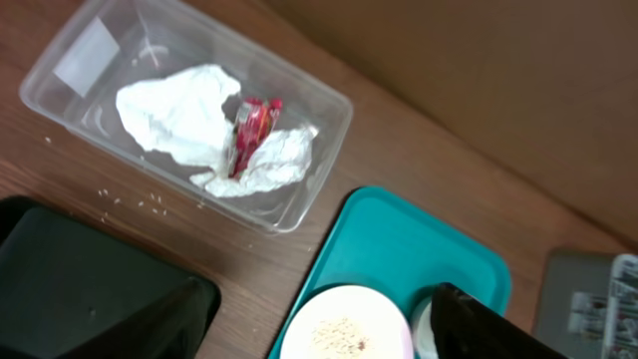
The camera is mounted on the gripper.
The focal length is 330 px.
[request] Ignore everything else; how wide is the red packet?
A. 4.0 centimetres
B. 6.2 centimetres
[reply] A
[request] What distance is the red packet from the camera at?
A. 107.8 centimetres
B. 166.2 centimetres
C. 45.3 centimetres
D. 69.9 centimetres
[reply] C
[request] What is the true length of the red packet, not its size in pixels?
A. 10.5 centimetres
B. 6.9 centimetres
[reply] A
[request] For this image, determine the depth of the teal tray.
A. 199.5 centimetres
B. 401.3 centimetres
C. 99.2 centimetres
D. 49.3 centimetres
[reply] D
